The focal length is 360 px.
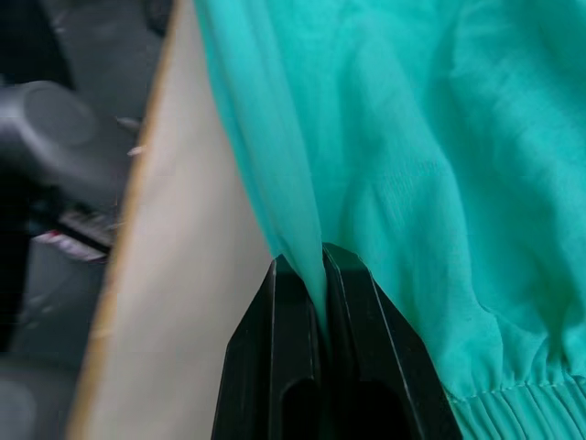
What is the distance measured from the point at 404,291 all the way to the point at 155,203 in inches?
4.07

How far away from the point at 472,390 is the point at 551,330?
2.9cm

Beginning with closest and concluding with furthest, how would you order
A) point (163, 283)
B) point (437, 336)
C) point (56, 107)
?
point (437, 336) → point (163, 283) → point (56, 107)

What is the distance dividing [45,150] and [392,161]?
31.1cm

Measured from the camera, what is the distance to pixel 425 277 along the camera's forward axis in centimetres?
9.2

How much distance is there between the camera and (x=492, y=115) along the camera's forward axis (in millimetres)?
107

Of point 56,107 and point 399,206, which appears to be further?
point 56,107

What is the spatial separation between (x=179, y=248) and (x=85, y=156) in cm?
24.3

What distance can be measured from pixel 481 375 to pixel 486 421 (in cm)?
1.2

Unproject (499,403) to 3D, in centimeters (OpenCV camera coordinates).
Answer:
(4.9, 4.5, 8.5)

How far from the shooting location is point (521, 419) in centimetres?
8.2

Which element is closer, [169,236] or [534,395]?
[534,395]

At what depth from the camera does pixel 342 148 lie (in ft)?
0.344

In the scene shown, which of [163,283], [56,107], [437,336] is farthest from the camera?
[56,107]

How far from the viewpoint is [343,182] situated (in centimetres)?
10.3

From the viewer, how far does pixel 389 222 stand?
9.8cm

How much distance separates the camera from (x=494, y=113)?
10.8 cm

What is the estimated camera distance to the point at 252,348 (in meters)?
0.061

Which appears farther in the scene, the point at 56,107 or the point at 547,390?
the point at 56,107

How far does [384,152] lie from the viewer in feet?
0.330

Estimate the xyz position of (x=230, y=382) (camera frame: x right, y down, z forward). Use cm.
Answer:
(-1.0, 2.7, 5.8)

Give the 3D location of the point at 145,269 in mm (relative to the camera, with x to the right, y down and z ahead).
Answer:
(-60, 21, 144)

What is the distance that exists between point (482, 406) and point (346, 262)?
49 mm
